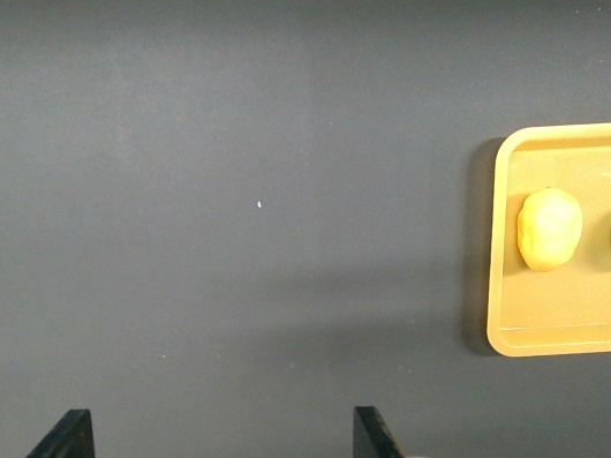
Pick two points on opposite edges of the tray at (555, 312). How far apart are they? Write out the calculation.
Actual size ~ 26.4 cm
Edges: (552, 127), (552, 354)
Size in pixels = 354 - 127 = 227 px
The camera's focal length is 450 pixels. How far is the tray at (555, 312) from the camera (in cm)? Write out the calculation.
Distance = focal length * actual size / size in pixels = 450 * 26.4 / 227 = 52.3 cm
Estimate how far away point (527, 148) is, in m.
0.494
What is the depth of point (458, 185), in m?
0.514
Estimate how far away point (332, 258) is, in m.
0.530
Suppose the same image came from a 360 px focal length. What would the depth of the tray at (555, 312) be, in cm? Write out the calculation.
Distance = focal length * actual size / size in pixels = 360 * 26.4 / 227 = 41.9 cm
